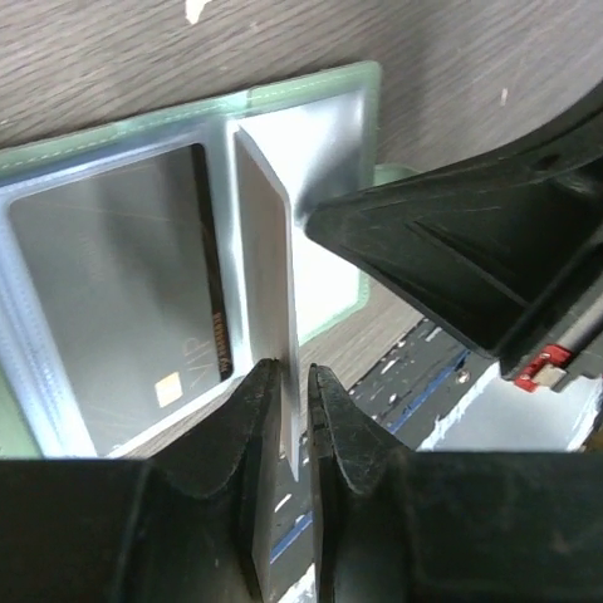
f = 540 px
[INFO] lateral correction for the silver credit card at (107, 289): left
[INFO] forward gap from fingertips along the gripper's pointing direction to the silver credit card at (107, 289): 2.2cm
